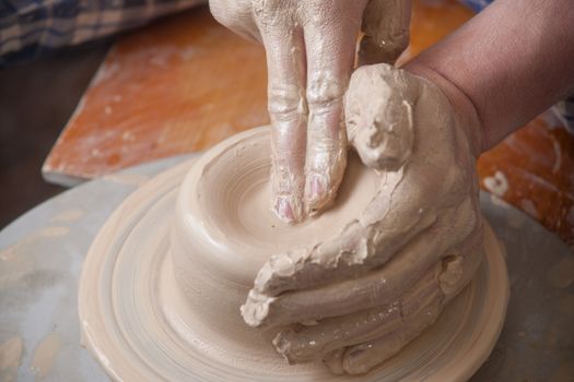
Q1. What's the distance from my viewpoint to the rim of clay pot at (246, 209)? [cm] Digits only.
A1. 56.6

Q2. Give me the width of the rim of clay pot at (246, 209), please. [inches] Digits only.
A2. 4.1

